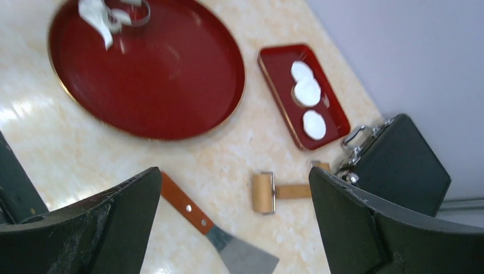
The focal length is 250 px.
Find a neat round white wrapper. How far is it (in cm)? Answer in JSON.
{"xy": [313, 120], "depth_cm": 52.7}
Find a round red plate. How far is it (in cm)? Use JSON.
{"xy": [158, 85], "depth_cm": 40.3}
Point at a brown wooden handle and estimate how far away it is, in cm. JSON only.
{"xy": [173, 194], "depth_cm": 35.8}
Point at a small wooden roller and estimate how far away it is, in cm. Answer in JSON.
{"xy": [267, 191], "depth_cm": 39.8}
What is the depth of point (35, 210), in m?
0.29
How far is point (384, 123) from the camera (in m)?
0.58
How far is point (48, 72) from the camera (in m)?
0.34
